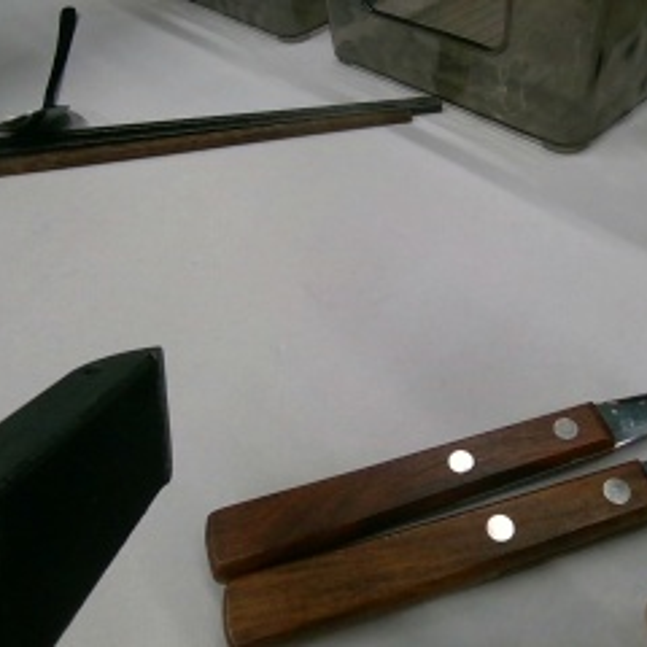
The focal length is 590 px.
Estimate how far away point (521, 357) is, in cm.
16.6
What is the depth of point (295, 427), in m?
0.16
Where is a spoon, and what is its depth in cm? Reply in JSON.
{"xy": [52, 117], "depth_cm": 28.2}
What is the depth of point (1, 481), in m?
0.06
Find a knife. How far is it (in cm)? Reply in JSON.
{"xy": [421, 562], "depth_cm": 12.3}
